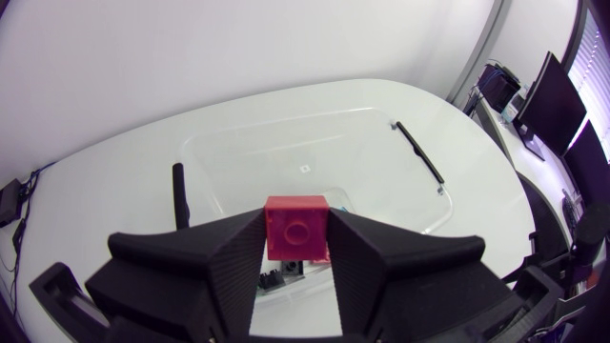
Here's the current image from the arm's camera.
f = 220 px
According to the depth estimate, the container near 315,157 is 31.4 cm from the camera.
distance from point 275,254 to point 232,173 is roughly 18.7 cm
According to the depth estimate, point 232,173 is 27.1 cm from the camera.
